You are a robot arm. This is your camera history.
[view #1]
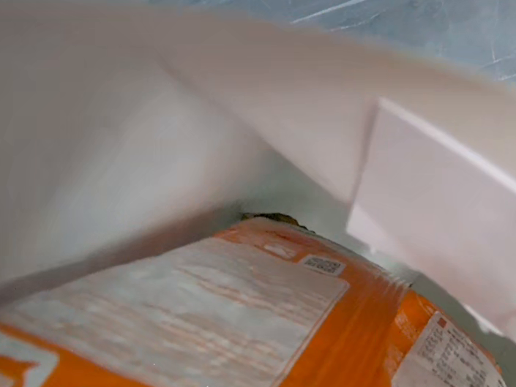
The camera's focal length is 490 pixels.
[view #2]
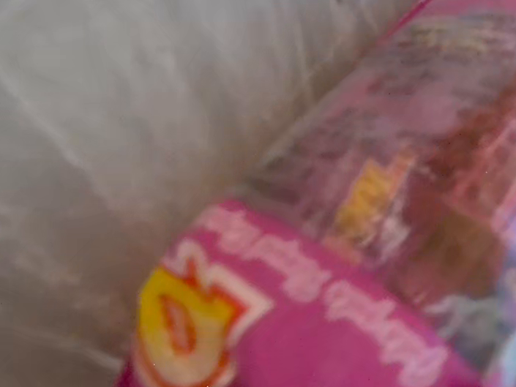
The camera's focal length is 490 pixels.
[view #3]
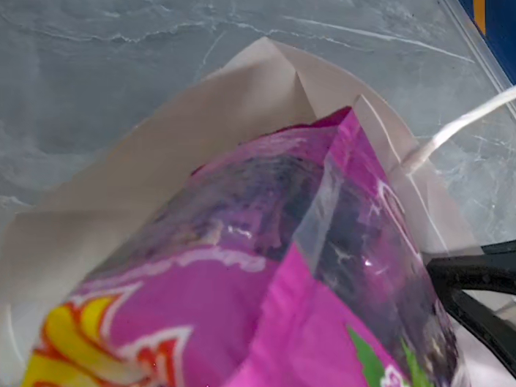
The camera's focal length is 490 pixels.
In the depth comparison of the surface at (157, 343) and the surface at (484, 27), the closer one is the surface at (157, 343).
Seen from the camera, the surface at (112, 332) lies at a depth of 0.068 m.
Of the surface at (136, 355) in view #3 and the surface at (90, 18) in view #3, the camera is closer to the surface at (136, 355) in view #3.
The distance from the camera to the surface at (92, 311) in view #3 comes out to 0.072 m.
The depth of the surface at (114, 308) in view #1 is 0.096 m.
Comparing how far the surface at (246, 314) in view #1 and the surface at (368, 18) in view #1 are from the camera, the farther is the surface at (368, 18) in view #1.
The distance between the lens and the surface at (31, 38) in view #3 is 0.504 m.
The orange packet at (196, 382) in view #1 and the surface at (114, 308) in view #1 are 0.021 m apart.
